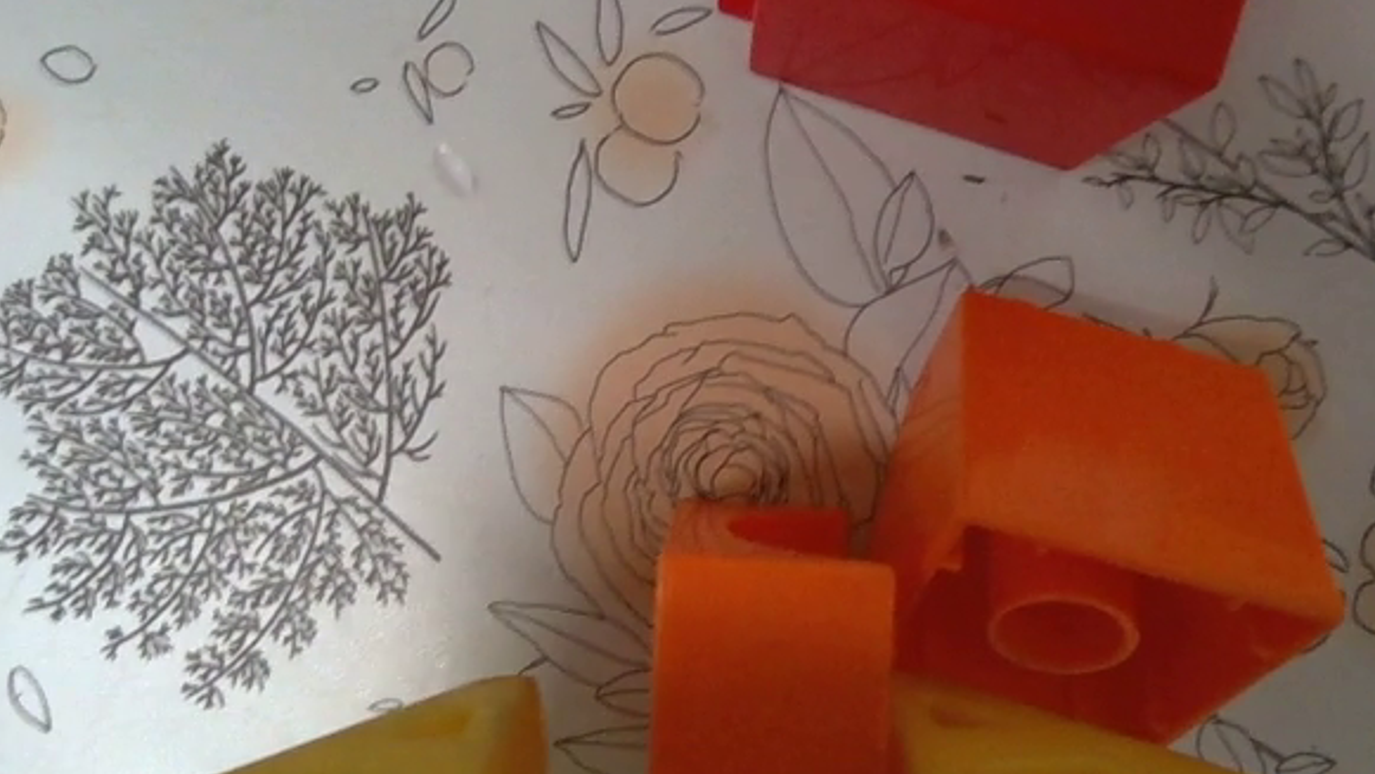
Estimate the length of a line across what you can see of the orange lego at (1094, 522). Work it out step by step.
Real size ≈ 4.1 cm
Opposite edges: (890, 464), (1338, 593)
Size in the image = √((1338 − 890)² + (593 − 464)²) = 466 px
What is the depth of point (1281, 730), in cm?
10.2
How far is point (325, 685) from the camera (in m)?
0.106
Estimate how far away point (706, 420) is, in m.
0.105
